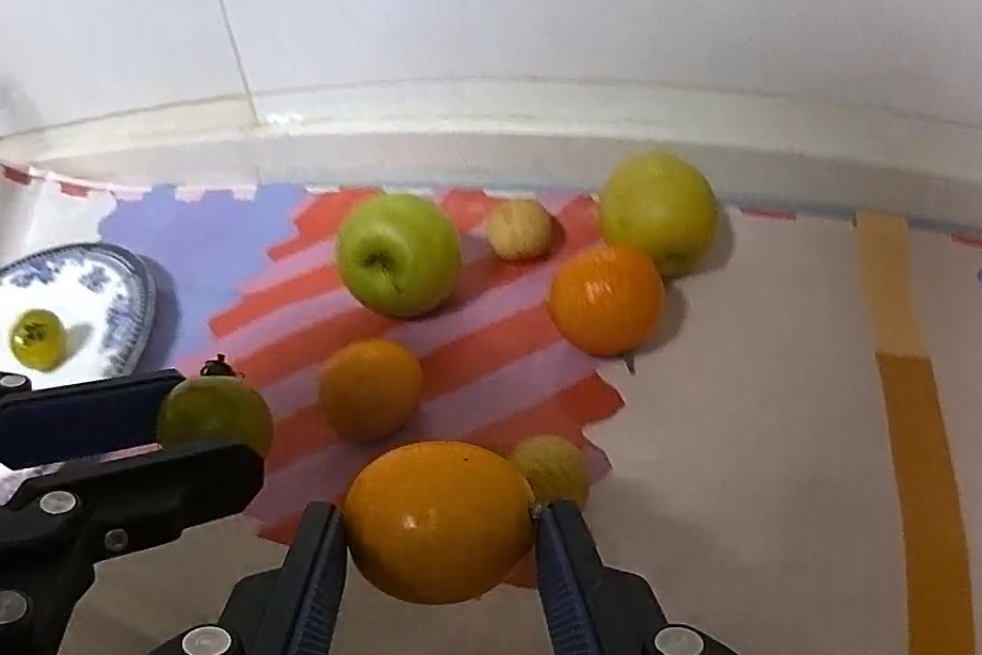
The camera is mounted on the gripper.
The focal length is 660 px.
### If the robot picked up the green apple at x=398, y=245, which horizontal direction would it need to carry it to reach the blue-and-white plate at x=96, y=288?
left

### Is the green apple too wide for fingers limited to a 9 centimetres opening? Yes or no?
no

### Against the green apple as a reference, what is the depth of the orange fruit at x=439, y=514 relative to the camera? Answer farther or closer.
closer

### To get to the blue-and-white plate at x=96, y=288 in this view, which way must the orange fruit at x=439, y=514 slide, left or right?
left

### Toward the orange fruit at x=439, y=514, does the blue-and-white plate at x=96, y=288 need to move up or down in the image?
down

### hey, quick one: if someone slid the blue-and-white plate at x=96, y=288 over to the orange fruit at x=439, y=514, would it be getting closer to the camera or farther from it?
closer

### Should the green apple go down or up in the frame in order to reach the orange fruit at x=439, y=514?
down

